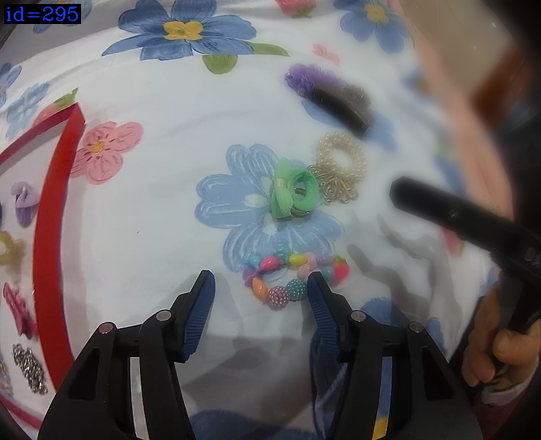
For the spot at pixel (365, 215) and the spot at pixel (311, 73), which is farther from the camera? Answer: My answer is the spot at pixel (311, 73).
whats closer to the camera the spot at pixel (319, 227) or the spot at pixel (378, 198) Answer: Should be the spot at pixel (319, 227).
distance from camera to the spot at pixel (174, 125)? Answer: I'd estimate 0.163 m.
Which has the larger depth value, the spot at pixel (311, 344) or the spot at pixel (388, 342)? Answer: The spot at pixel (311, 344), I'd say.
